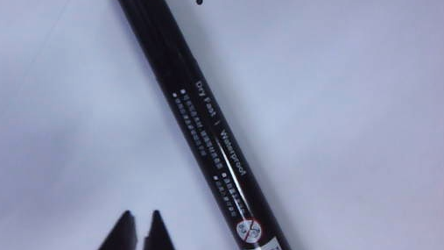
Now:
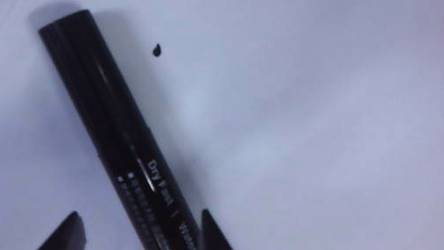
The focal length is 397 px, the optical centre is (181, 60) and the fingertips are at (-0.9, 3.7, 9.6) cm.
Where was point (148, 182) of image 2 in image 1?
[196, 97]
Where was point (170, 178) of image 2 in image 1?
[213, 97]
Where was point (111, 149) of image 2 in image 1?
[166, 73]
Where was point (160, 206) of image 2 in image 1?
[206, 116]
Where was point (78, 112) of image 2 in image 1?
[140, 43]
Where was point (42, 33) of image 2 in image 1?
out of view
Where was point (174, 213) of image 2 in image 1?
[216, 123]
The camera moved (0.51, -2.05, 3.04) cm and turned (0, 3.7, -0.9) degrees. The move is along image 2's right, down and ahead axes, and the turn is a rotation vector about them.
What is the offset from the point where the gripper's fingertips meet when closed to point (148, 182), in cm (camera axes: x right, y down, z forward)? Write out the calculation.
In image 1: (196, 97)
Lens distortion: small
Without the rotation = (196, 97) rotated by (0, -3.7, 0.9) degrees = (170, 97)
Shift in y = 97 - 182 = -85 px
Pixels from centre = 97 - 60 = 37 px
Depth = (focal length * move down - pixels from centre * move ahead) / shift = (397 * (-2.05) - 37 * 3.04) / (-85) = (-813.85 - 112.48) / (-85) = -926.33 / (-85) = 10.9 cm
Right of the camera = (x - centre x) * depth / focal length = (148 - 181) * 10.9 / 397 = -0.9 cm
Down from the camera = (y - centre y) * depth / focal length = (182 - 60) * 10.9 / 397 = 3.3 cm
Offset = (right, down, depth) - fingertips = (-0.9, 3.3, 10.9) - (-0.9, 3.7, 9.6) = (0.0, -0.4, 1.3) cm
Would closing now pinch that exact spot? maybe
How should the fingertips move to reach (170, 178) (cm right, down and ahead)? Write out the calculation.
In image 1: (213, 97)
Lens distortion: small
Without the rotation = (213, 97) rotated by (0, -3.7, 0.9) degrees = (187, 97)
Shift in y = 97 - 178 = -81 px
Pixels from centre = 97 - 60 = 37 px
Depth = (focal length * move down - pixels from centre * move ahead) / shift = (397 * (-2.05) - 37 * 3.04) / (-81) = (-813.85 - 112.48) / (-81) = -926.33 / (-81) = 11.4 cm
Right of the camera = (x - centre x) * depth / focal length = (170 - 181) * 11.4 / 397 = -0.3 cm
Down from the camera = (y - centre y) * depth / focal length = (178 - 60) * 11.4 / 397 = 3.4 cm
Offset = (right, down, depth) - fingertips = (-0.3, 3.4, 11.4) - (-0.9, 3.7, 9.6) = (0.6, -0.3, 1.8) cm
Would closing now pinch that exact spot? no
